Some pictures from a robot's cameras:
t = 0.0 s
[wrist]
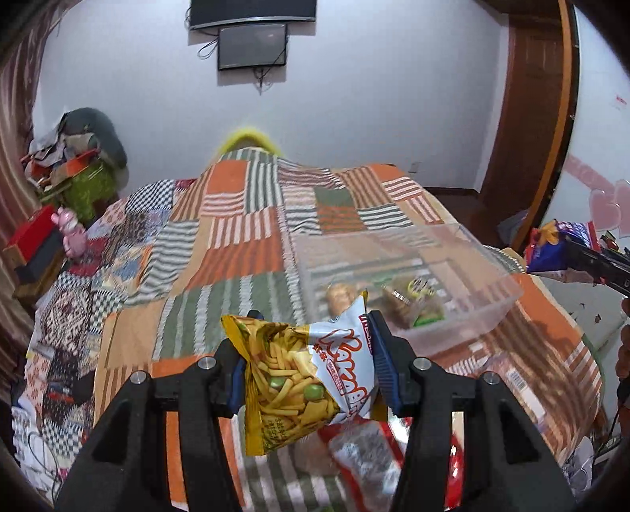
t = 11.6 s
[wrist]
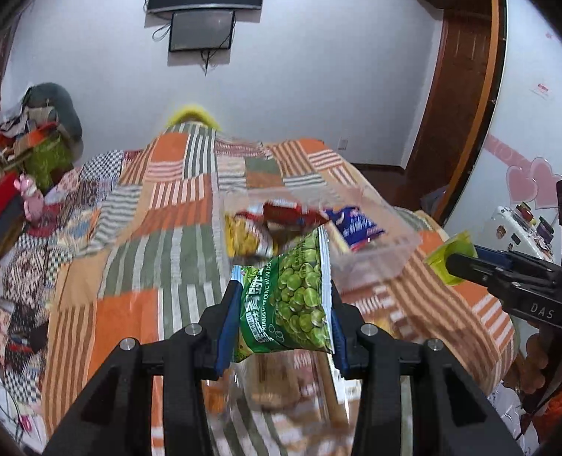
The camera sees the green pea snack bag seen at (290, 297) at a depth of 3.8 in.
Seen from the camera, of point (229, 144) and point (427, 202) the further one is point (427, 202).
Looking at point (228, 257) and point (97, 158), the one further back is point (97, 158).
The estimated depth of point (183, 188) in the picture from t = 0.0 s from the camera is 34.0 in.
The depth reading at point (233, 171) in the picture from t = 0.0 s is 28.2 in.
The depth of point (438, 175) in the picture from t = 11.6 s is 69.4 in.
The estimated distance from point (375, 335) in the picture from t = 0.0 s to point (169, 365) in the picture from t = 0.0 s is 11.0 in.
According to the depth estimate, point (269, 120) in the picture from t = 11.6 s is 62.0 in from the camera.
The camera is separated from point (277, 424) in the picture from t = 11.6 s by 6.1 in.
